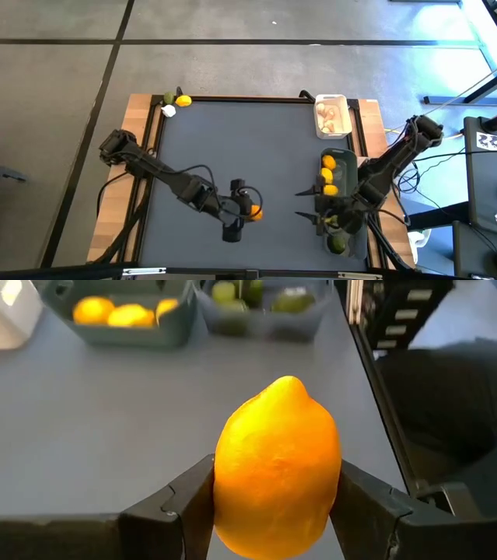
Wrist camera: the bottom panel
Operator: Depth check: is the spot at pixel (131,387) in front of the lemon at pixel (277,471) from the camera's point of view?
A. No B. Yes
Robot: A. No
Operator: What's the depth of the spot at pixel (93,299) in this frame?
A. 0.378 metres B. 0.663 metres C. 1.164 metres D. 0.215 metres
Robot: A. 0.378 metres
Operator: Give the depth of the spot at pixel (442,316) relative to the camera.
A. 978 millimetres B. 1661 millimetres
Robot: B. 1661 millimetres
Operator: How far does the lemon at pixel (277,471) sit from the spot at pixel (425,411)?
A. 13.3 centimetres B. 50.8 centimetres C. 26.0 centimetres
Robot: B. 50.8 centimetres
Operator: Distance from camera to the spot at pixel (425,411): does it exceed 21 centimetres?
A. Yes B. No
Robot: A. Yes
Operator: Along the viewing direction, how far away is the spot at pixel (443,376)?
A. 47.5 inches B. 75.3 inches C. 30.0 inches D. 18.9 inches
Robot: D. 18.9 inches
